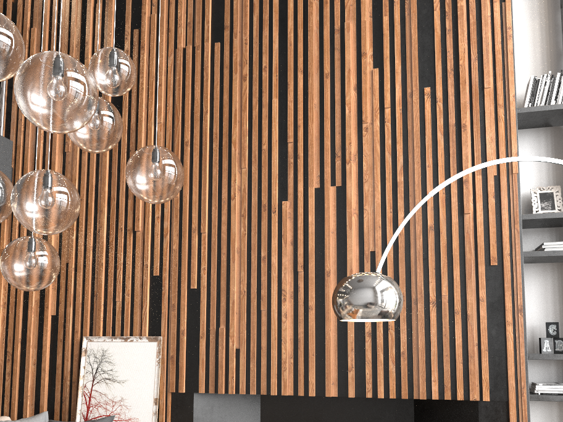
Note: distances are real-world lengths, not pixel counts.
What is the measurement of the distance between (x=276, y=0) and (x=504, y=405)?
11.9 feet

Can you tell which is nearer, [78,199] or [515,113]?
[78,199]

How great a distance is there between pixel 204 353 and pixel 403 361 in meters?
1.54

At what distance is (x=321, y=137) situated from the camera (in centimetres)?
441

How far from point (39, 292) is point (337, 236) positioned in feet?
8.73

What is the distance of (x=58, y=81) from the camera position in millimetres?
1597

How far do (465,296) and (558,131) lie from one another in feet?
5.37

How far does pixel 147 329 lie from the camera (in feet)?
14.2

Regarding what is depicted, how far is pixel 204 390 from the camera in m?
4.11

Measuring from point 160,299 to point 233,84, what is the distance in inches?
74.1

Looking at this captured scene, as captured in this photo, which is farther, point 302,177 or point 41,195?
point 302,177

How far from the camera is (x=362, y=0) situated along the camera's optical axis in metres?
4.58

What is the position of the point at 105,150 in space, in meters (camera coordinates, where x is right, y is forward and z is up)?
(-0.77, 2.40, 0.26)

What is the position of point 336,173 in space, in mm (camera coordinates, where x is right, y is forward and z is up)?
(423, 4298, 282)

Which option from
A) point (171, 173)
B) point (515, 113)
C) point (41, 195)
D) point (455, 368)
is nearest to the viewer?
point (41, 195)

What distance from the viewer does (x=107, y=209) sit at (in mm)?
4712

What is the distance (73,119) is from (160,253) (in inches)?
115

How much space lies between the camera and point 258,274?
14.0 feet

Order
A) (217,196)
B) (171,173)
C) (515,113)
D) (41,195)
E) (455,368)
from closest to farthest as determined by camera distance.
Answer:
(41,195) < (171,173) < (455,368) < (515,113) < (217,196)

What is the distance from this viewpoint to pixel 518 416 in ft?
11.8

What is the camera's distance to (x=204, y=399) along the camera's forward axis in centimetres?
419

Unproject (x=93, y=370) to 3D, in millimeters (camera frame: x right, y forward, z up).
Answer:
(-1562, 4314, -1314)

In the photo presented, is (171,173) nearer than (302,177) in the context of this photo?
Yes
